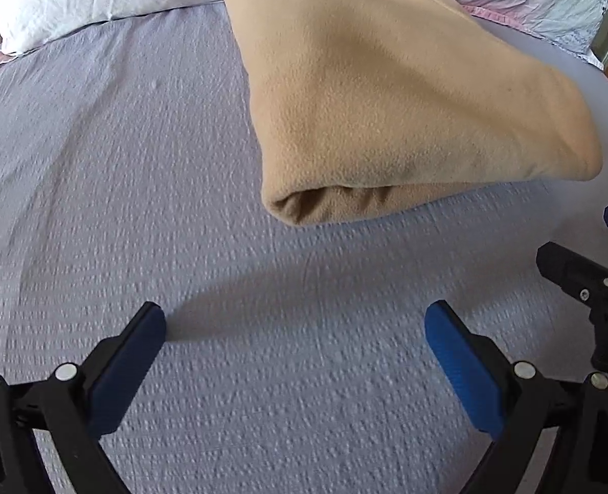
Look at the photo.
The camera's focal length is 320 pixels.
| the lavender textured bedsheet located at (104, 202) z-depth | 5.4 in |
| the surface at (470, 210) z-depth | 6.0 in |
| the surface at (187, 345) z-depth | 4.4 in |
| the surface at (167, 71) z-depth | 7.4 in |
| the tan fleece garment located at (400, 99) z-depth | 4.2 in |
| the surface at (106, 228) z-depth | 5.1 in |
